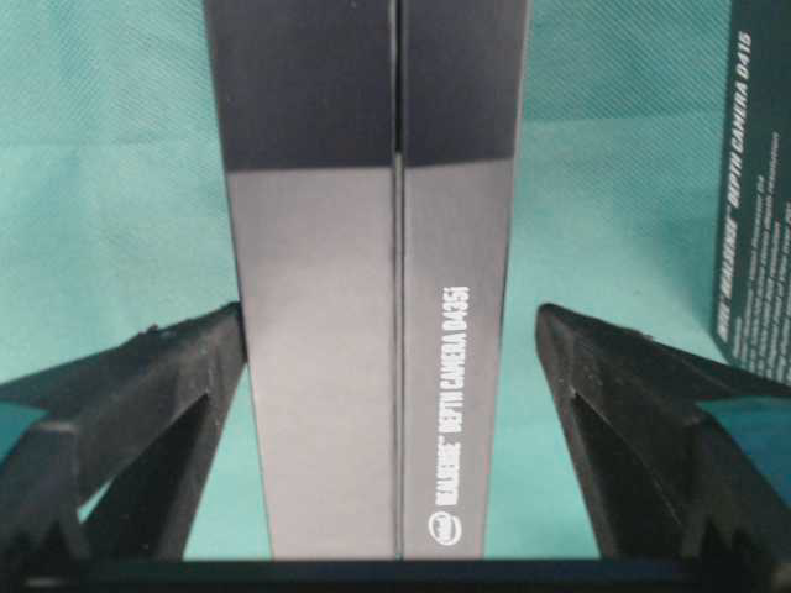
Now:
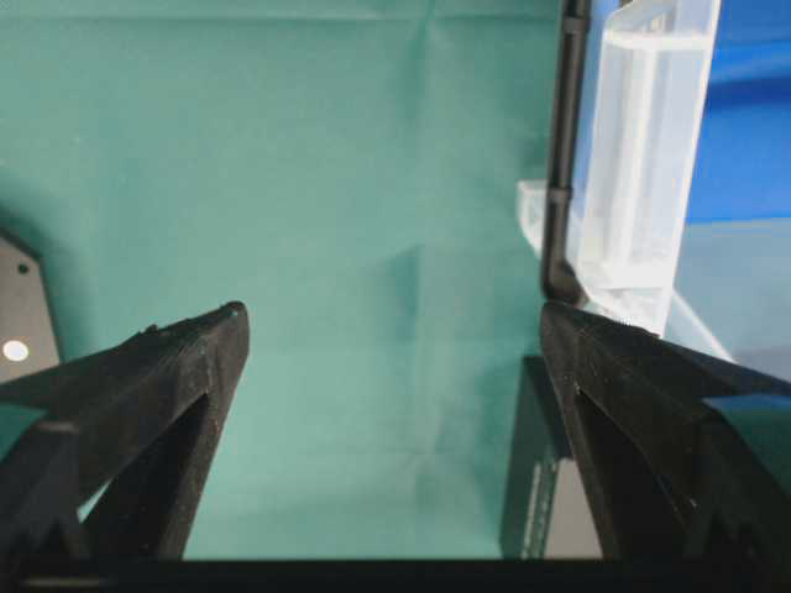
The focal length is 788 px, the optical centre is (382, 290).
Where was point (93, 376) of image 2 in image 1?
on the gripper
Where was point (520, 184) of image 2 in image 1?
out of view
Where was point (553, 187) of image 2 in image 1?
out of view
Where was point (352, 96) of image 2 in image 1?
out of view
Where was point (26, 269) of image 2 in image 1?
out of view
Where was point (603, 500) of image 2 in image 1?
on the gripper
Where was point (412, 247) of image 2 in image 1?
out of view
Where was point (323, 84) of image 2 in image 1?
out of view
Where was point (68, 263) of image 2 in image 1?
out of view
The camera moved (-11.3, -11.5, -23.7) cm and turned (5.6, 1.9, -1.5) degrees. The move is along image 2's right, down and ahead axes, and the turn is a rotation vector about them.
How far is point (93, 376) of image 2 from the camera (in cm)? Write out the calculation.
Same point in image 1: it moves with the camera, so can't triangulate
Estimated depth: about 11.4 cm
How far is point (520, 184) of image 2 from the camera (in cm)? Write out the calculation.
Same point in image 1: out of view, so can't triangulate
Estimated depth: about 38.5 cm
